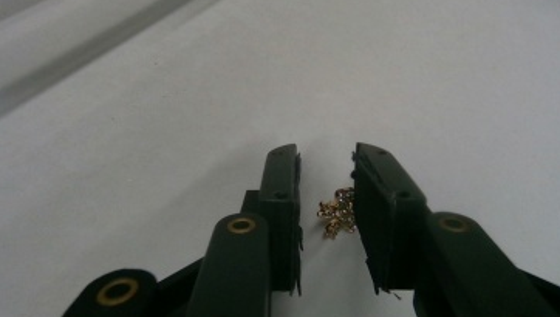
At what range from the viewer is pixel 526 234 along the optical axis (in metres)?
0.122

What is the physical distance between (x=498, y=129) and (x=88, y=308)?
15.5 centimetres

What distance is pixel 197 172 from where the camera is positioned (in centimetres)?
11.5

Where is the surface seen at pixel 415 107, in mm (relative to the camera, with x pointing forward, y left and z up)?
(139, -57, 22)

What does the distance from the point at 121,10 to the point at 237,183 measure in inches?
3.53

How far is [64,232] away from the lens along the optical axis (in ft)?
0.336

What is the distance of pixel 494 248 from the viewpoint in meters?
0.061

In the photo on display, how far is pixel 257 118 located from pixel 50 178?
70 mm

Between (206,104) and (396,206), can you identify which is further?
(206,104)

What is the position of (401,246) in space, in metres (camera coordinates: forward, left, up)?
(0.072, -0.026, -0.019)

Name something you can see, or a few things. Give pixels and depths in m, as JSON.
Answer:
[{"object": "tiny gold trinket", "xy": [339, 214], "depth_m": 0.114}]

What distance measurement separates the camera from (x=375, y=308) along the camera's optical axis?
0.105 m

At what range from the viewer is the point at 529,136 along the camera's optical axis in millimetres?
141

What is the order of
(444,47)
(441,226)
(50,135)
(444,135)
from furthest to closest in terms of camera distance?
(444,47)
(444,135)
(50,135)
(441,226)

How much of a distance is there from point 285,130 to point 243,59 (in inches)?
1.42

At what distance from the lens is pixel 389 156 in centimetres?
8.9

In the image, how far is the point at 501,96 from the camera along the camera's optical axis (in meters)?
0.148
